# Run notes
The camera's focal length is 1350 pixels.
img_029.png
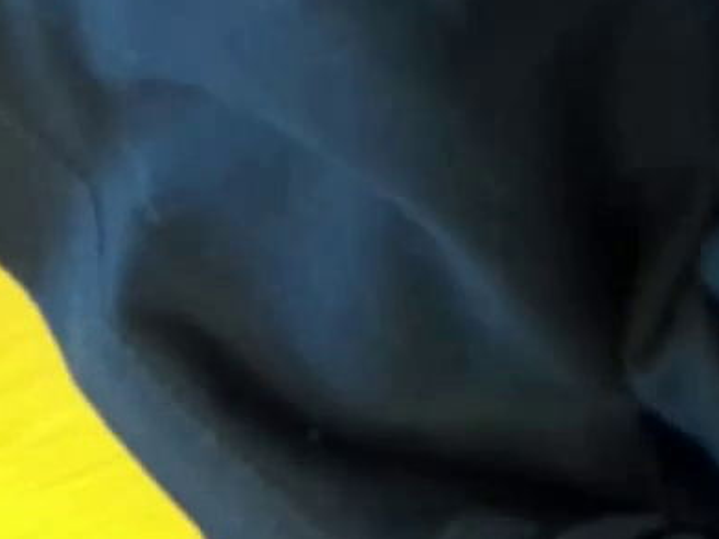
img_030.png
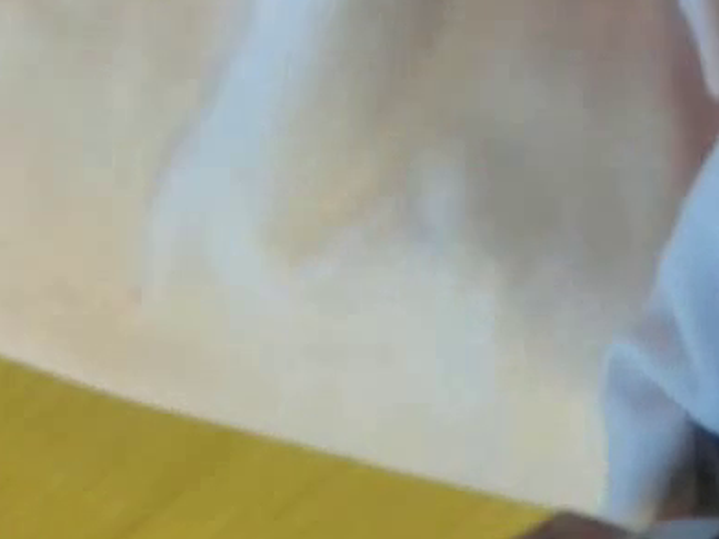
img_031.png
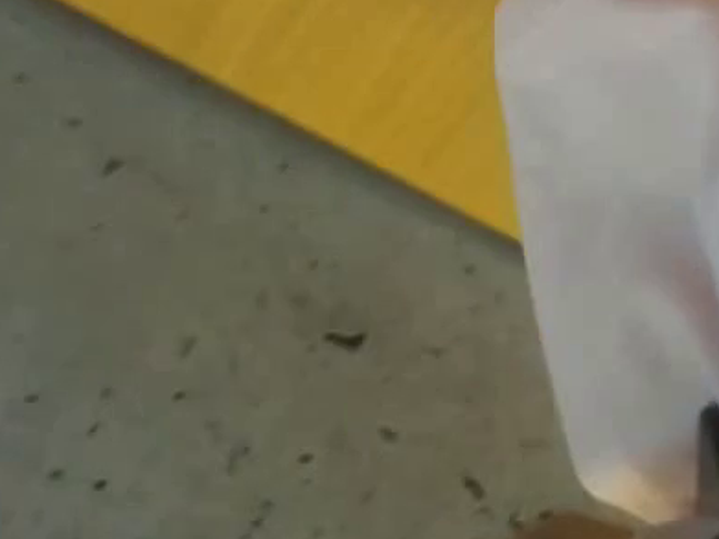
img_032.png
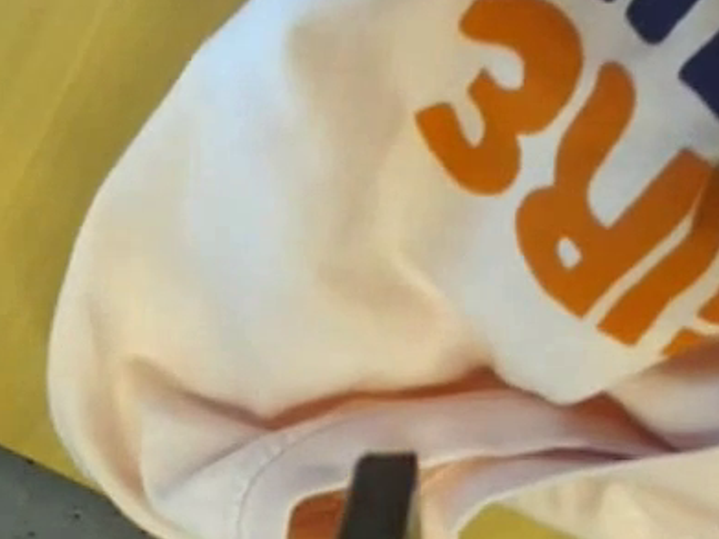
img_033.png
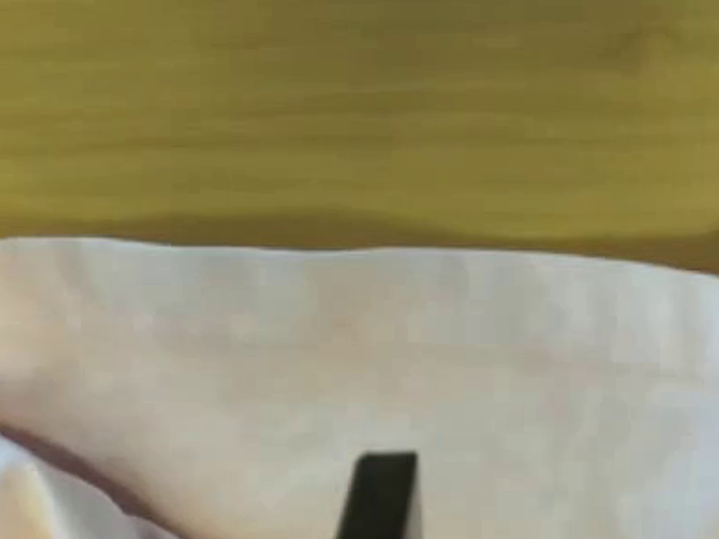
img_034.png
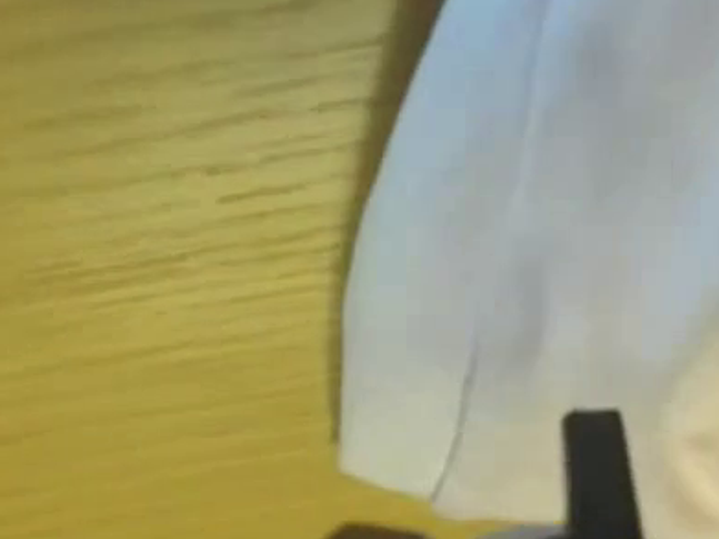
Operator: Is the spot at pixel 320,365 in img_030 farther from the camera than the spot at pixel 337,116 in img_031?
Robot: no
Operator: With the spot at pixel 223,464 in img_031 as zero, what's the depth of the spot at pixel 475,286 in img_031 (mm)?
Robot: approximately 77 mm
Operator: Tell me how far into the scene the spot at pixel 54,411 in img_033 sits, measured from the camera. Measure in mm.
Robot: approximately 258 mm
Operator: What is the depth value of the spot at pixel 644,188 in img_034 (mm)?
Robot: approximately 184 mm
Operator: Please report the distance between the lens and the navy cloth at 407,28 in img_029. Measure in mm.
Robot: approximately 136 mm
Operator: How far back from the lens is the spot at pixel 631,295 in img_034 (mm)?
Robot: approximately 193 mm
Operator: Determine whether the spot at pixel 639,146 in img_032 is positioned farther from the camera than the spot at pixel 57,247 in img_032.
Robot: no
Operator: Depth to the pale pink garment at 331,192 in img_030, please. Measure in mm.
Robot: approximately 257 mm
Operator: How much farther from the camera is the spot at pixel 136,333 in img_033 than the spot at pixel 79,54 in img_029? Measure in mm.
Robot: 92 mm
